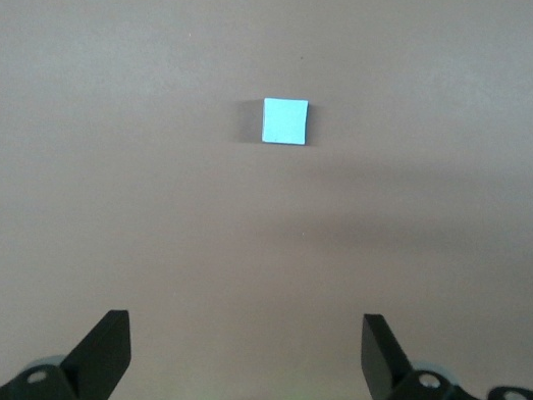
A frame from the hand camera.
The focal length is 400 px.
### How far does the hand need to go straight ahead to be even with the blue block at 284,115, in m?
0.396 metres forward.

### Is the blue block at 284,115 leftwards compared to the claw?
no

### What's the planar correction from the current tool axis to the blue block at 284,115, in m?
0.028 metres right / 0.126 metres up.

